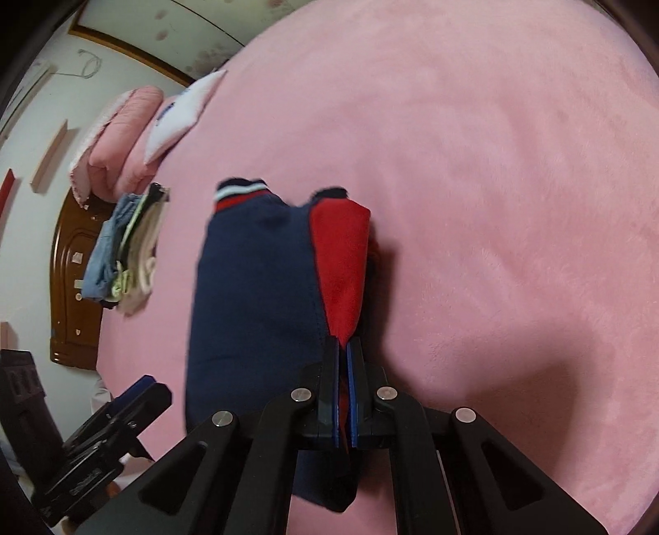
| depth to pixel (347, 277) | 12.8 centimetres |
| measured depth of pixel (290, 296) | 13.8 centimetres |
| farther of pixel (262, 433) and pixel (313, 347) | pixel (313, 347) |
| farther from viewpoint pixel (351, 257) vs pixel (288, 405) | pixel (351, 257) |
| camera-to-pixel (297, 343) distance | 13.0 centimetres |
| line length pixel (288, 405) to pixel (290, 296) | 7.6 centimetres |
